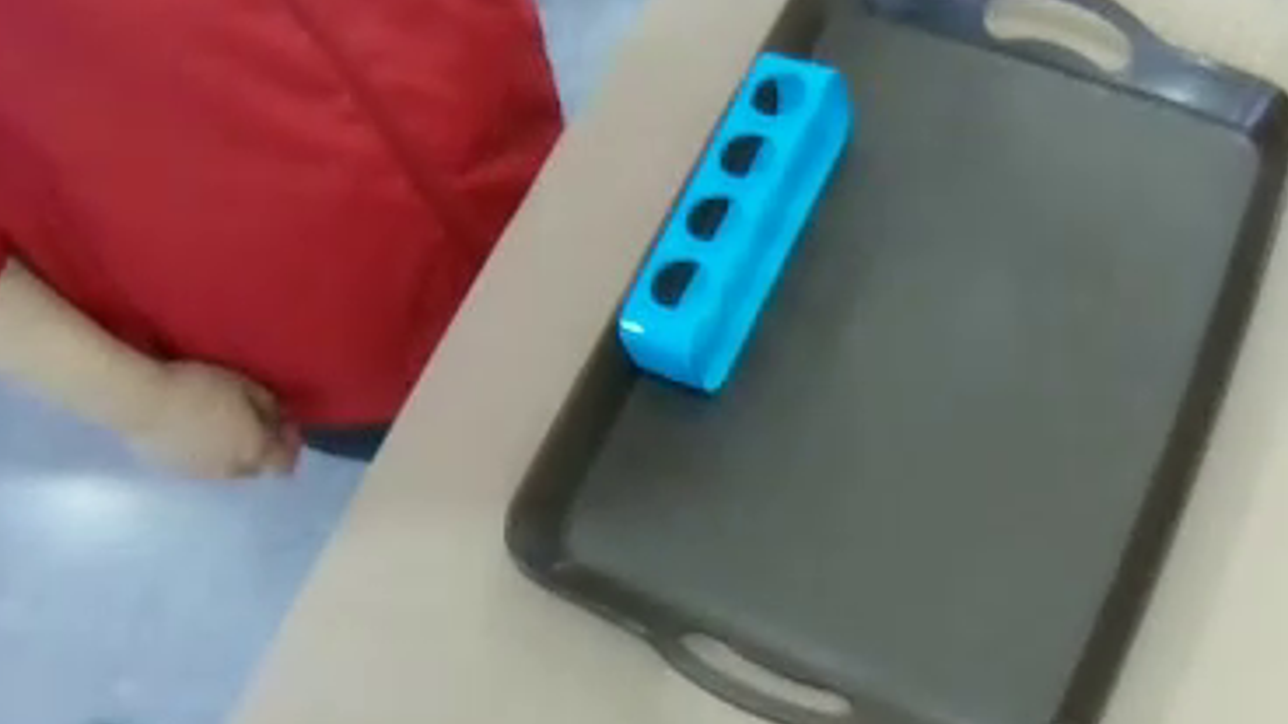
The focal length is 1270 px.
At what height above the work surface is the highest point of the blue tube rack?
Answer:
6.2 centimetres
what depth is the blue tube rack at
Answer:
58.3 centimetres
